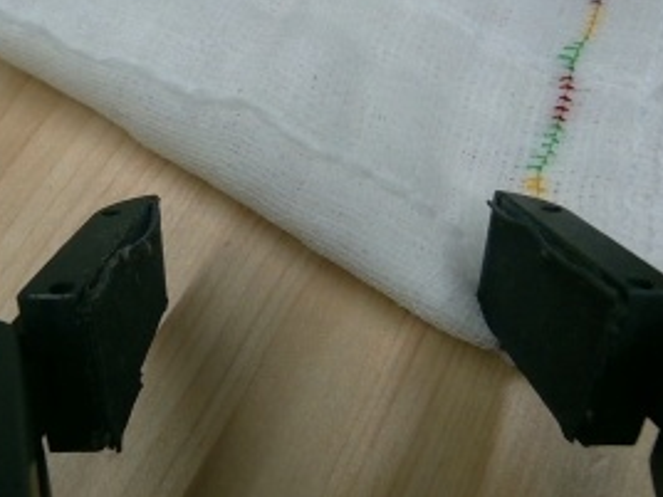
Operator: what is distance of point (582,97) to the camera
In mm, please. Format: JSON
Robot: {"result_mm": 131}
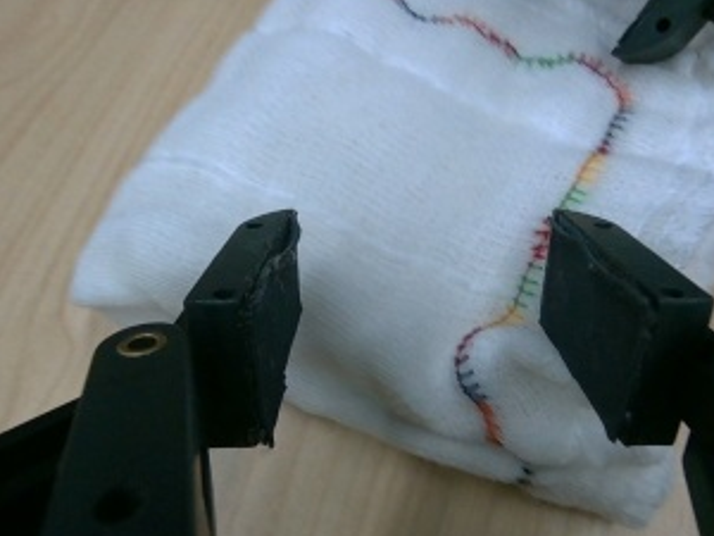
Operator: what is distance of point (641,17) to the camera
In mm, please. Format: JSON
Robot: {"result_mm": 121}
